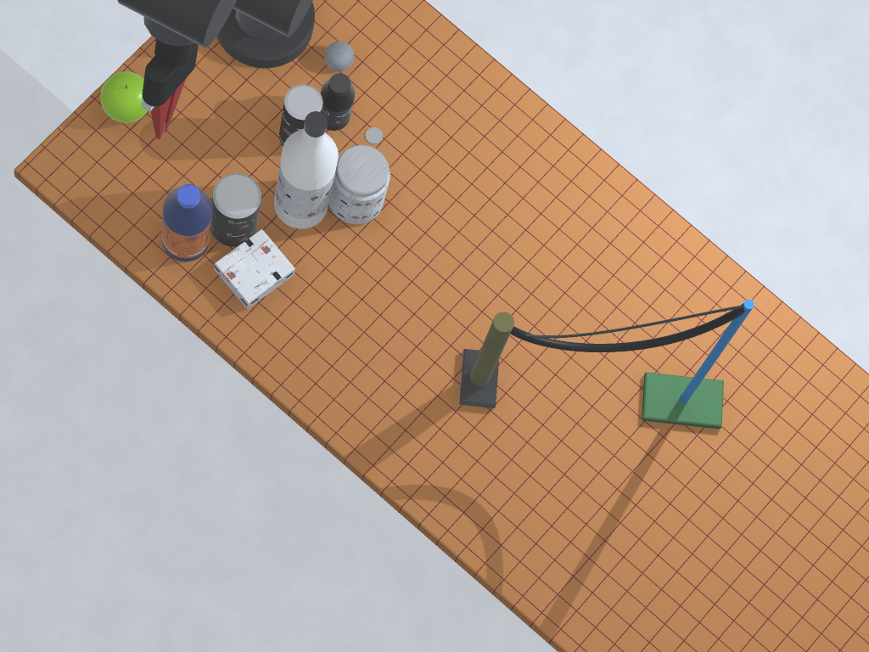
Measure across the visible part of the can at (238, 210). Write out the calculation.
Actual size: about 6.2 cm
Opposite edges: (212, 206), (258, 213)
Size in the image = sqrt((258 - 212)^2 + (213 - 206)^2) = 47 px
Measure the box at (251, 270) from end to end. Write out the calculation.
Actual size: about 8.7 cm
Opposite edges: (229, 287), (279, 250)
Size in the image = sqrt((279 - 229)^2 + (287 - 250)^2) = 62 px
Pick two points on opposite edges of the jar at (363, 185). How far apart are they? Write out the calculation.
Actual size: about 7.5 cm
Opposite edges: (333, 179), (386, 190)
Size in the image = sqrt((386 - 333)^2 + (190 - 179)^2) = 54 px
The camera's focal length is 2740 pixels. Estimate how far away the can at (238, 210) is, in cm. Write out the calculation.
Depth = focal length * actual size / size in the image = 2740 * 6.2 / 47 = 361.4 cm
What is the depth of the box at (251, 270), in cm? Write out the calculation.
Depth = focal length * actual size / size in the image = 2740 * 8.7 / 62 = 384.5 cm
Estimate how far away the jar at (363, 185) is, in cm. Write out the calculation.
Depth = focal length * actual size / size in the image = 2740 * 7.5 / 54 = 380.6 cm
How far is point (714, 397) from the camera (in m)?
3.832
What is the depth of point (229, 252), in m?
3.806
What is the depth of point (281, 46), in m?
3.903
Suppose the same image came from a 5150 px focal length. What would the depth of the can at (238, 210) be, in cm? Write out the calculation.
Depth = focal length * actual size / size in the image = 5150 * 6.2 / 47 = 679.4 cm
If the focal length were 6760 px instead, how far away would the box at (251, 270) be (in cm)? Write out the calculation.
Depth = focal length * actual size / size in the image = 6760 * 8.7 / 62 = 948.6 cm
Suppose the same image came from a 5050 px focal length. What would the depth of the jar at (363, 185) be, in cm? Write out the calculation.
Depth = focal length * actual size / size in the image = 5050 * 7.5 / 54 = 701.4 cm
